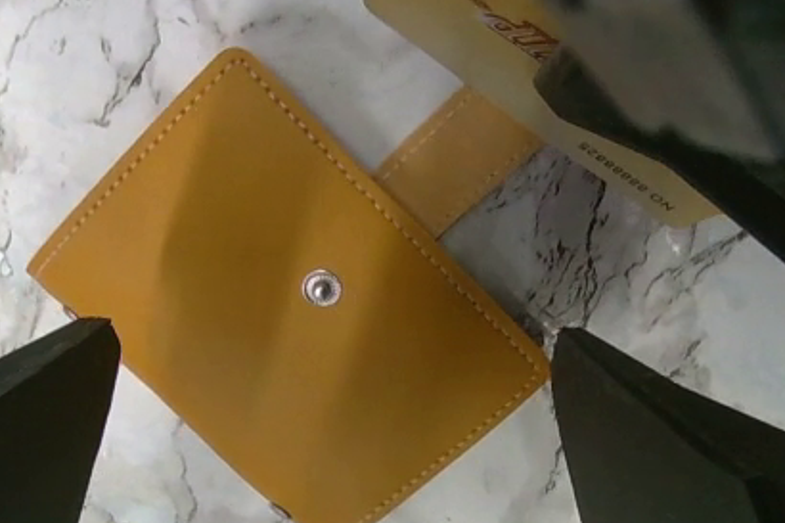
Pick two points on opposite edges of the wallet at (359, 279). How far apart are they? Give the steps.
Actual span ~ 10.6 cm
Edges: (174, 100), (502, 417)
Span in the image = sqrt((502 - 174)**2 + (417 - 100)**2) = 456 px
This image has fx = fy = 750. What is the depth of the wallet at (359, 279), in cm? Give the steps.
Depth = focal length * actual span / span in the image = 750 * 10.6 / 456 = 17.4 cm
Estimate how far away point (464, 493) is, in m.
0.198
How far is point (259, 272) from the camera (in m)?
0.175
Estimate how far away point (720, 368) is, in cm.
17.6
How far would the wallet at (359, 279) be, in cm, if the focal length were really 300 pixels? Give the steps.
Depth = focal length * actual span / span in the image = 300 * 10.6 / 456 = 7.0 cm
